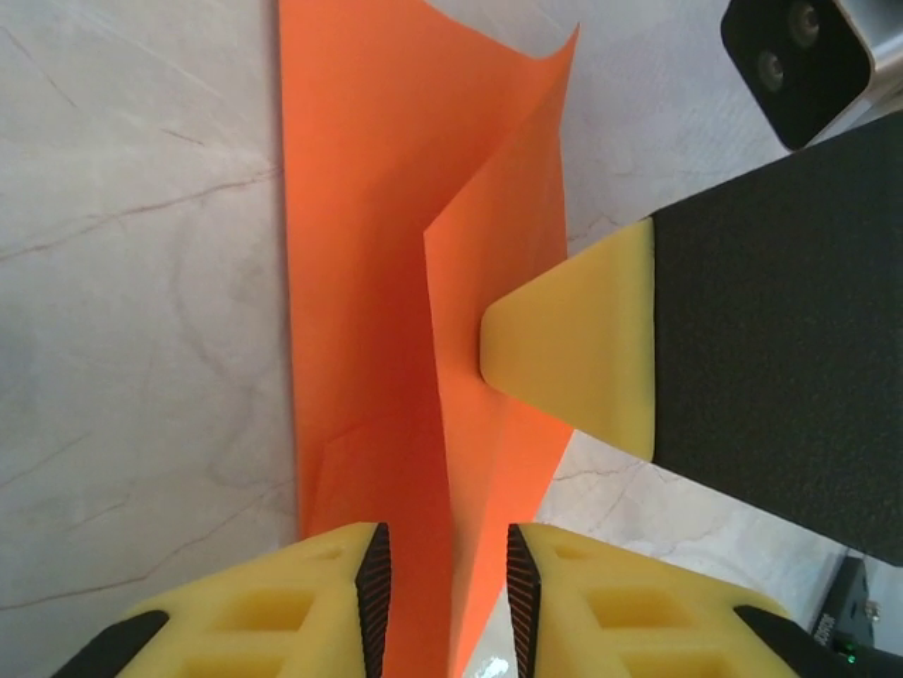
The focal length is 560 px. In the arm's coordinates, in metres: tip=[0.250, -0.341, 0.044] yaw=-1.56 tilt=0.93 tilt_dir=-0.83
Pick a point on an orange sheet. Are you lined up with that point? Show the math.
Orange sheet: pixel (425, 198)
Spot straight below the gripper: (382, 533)
Gap right in the picture ≈ 0.014 m
Gap up in the picture ≈ 0.070 m
Picture right, in the arm's axes = (cos(yaw), sin(yaw)) = (cos(-1.56), sin(-1.56)) = (0.011, -1.000)
Picture up, in the arm's axes = (-sin(yaw), cos(yaw)) = (1.000, 0.011)
Move = gap right * picture right + gap up * picture up = 0.014 * (0.011, -1.000) + 0.070 * (1.000, 0.011) = (0.070, -0.013) m
Goal = tip + move = (0.250, -0.341) + (0.070, -0.013) = (0.320, -0.354) m
Length of the move = sqrt(0.070^2 + (-0.013)^2) = 0.071 m
Lined up (within 0.02 m)? 0.071 >= 0.02, so no
